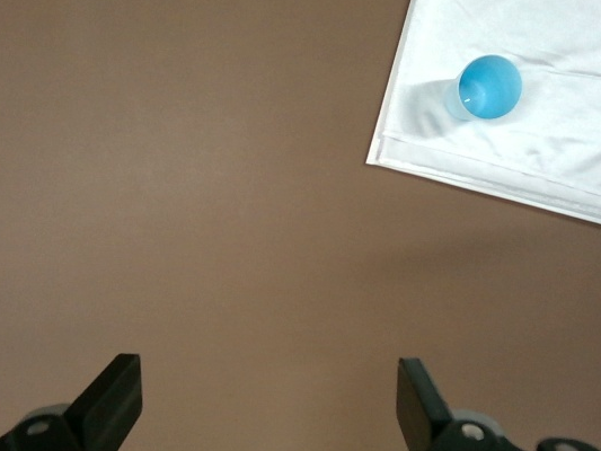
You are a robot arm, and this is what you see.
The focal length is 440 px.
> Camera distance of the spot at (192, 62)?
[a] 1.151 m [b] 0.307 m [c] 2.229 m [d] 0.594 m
[d]
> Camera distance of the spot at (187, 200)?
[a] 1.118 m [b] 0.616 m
[b]
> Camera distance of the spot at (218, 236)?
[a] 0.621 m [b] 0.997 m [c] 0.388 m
[a]
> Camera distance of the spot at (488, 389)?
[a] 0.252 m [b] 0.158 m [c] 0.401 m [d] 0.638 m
[d]
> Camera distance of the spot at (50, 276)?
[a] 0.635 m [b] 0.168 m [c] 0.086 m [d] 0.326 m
[a]
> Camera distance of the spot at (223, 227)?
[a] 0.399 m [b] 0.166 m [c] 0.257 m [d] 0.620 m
[d]
